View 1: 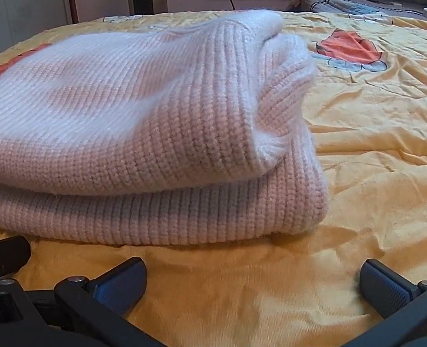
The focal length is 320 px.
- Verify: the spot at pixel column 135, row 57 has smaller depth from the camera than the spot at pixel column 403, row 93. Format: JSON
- {"answer": true}
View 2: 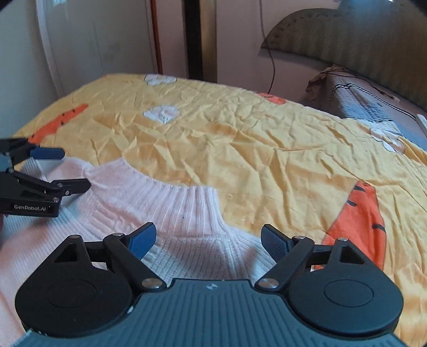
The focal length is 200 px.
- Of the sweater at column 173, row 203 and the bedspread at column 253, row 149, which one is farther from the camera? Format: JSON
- {"answer": "bedspread"}
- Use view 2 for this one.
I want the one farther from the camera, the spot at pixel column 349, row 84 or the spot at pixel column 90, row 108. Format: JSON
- {"answer": "spot at pixel column 349, row 84"}
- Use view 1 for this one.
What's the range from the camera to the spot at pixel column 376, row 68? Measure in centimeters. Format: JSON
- {"answer_cm": 33.8}
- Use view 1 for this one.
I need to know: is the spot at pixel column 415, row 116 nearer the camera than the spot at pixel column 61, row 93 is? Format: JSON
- {"answer": false}
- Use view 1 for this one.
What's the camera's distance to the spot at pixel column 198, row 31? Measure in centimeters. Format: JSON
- {"answer_cm": 21.0}
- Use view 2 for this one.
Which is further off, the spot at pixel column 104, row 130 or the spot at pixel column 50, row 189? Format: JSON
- {"answer": "spot at pixel column 104, row 130"}
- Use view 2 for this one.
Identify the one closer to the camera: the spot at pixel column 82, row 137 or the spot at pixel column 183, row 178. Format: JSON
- {"answer": "spot at pixel column 183, row 178"}
